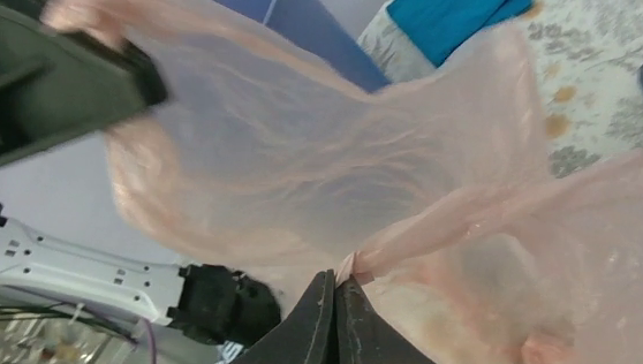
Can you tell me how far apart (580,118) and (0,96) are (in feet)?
1.578

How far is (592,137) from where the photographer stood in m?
0.467

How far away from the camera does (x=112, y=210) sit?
2.712 feet

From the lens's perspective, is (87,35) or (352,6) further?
(352,6)

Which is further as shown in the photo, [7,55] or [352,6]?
[352,6]

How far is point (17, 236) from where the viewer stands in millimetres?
504

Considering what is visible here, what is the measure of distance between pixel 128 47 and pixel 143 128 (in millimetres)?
30

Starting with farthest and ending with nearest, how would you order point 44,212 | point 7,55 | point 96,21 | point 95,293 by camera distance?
point 44,212 > point 95,293 > point 7,55 > point 96,21

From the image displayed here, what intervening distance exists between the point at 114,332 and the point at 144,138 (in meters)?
0.844

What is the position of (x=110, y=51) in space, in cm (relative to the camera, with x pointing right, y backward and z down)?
(-5.7, -13.9, -3.5)

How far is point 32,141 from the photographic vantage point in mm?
176

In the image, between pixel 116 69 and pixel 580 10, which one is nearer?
pixel 116 69

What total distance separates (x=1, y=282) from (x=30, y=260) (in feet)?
0.105

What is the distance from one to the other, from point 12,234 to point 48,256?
40 millimetres

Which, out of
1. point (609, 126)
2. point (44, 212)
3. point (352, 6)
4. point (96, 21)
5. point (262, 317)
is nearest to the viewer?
point (96, 21)

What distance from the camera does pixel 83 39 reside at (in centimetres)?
13.8

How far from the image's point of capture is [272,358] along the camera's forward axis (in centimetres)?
8.0

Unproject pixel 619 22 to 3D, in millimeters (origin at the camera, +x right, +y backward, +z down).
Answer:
(303, -505, -162)

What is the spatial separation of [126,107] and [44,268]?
0.441m

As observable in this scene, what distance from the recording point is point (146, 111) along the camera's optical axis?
142 millimetres

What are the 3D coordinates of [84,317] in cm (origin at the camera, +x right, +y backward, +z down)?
(-41.3, -86.6, 23.7)

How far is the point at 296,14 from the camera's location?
0.441 m

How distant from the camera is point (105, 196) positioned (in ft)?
2.663
